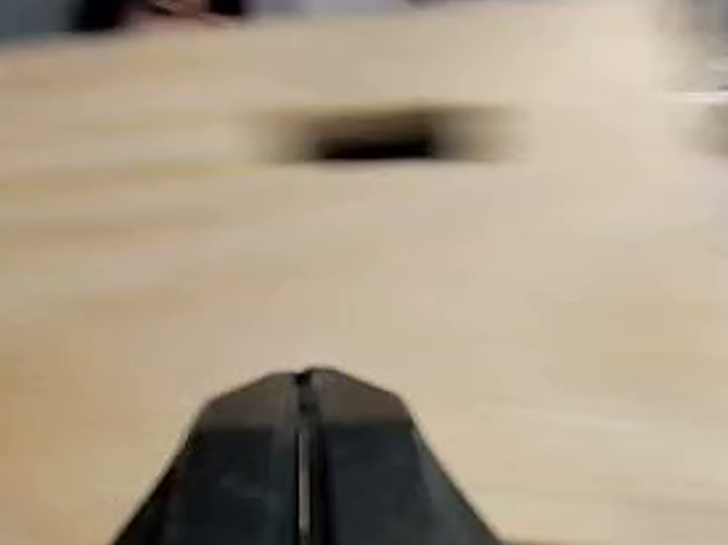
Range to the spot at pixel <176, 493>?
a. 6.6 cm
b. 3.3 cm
a
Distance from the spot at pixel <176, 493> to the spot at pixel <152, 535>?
0.4 cm
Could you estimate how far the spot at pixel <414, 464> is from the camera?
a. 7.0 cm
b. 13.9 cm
a
